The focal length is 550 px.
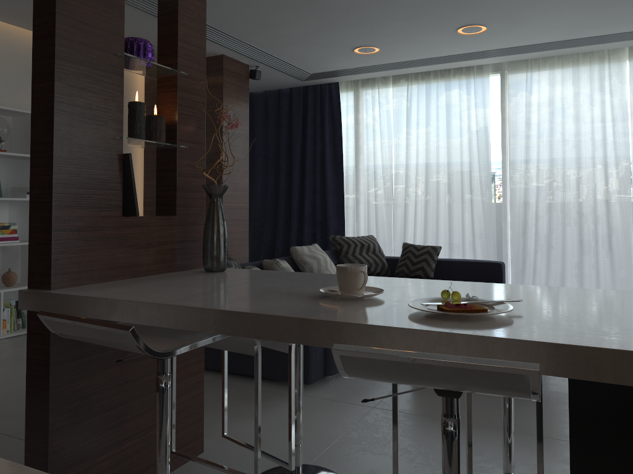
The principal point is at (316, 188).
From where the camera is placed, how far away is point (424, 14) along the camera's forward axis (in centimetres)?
433

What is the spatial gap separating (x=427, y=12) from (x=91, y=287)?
11.4ft

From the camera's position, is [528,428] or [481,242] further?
[481,242]

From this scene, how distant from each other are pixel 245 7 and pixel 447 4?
1525 mm

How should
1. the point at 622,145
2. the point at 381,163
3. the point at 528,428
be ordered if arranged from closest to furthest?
the point at 528,428 → the point at 622,145 → the point at 381,163

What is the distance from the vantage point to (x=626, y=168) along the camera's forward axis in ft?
17.2

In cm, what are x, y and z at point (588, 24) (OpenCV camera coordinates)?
(228, -137, 459)

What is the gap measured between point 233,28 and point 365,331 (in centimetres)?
397

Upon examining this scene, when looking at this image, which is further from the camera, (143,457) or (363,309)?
(143,457)

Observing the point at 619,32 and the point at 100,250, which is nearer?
the point at 100,250

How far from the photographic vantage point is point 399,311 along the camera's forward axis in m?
1.29

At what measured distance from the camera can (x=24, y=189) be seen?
4523mm

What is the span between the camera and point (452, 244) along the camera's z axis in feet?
19.6

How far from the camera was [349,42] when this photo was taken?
5.06 metres

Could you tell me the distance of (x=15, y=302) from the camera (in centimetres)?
442

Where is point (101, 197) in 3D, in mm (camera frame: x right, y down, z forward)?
(-716, 31, 1815)

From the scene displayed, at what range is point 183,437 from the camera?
7.05 ft

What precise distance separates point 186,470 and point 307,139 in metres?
4.97

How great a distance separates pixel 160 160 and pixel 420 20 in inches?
118

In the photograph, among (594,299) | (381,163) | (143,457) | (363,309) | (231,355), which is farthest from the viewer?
(381,163)

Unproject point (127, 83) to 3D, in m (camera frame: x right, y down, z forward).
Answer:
(-2.02, -1.13, 5.83)

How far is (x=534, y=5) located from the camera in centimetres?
415

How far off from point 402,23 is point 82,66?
3.30m
